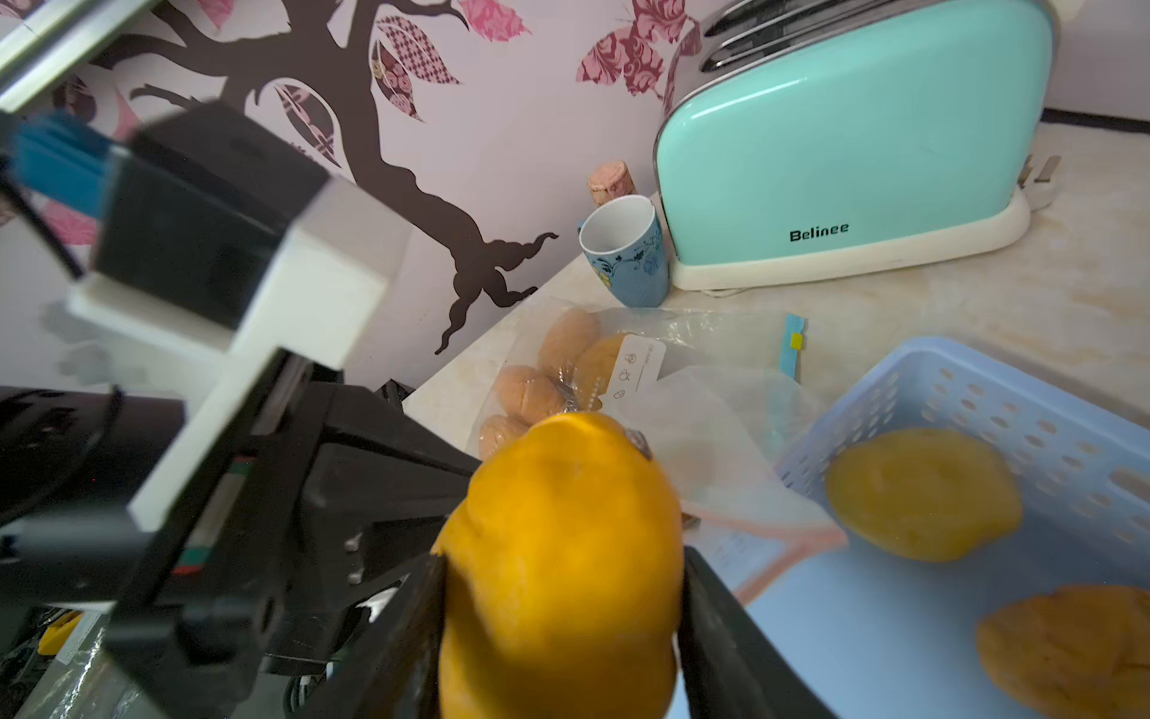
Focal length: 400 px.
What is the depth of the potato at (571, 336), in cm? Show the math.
Physical size ≈ 7.3 cm
Edges: (547, 374), (587, 312)
Apparent size = √((587 − 547)² + (374 − 312)²) = 74 px
Distance from the camera = focal length × physical size / apparent size = 400 × 7.3 / 74 = 39.5 cm
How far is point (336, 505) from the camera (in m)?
0.117
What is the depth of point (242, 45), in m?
0.373
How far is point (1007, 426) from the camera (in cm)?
22.4
